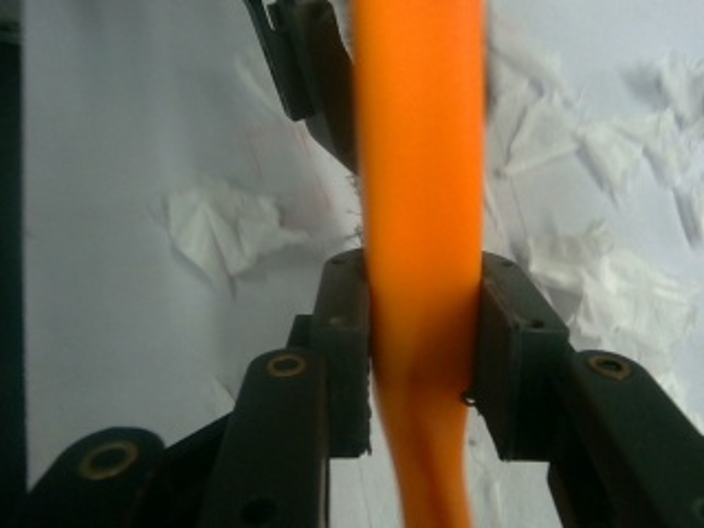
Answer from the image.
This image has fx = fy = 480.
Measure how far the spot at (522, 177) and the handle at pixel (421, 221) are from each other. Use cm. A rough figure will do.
15 cm
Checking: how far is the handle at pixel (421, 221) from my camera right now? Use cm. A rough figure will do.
8 cm
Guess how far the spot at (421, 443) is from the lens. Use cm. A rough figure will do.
10 cm
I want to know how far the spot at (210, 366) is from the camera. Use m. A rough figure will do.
0.18 m
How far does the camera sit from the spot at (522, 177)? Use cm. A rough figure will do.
22 cm
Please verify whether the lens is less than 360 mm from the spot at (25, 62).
yes
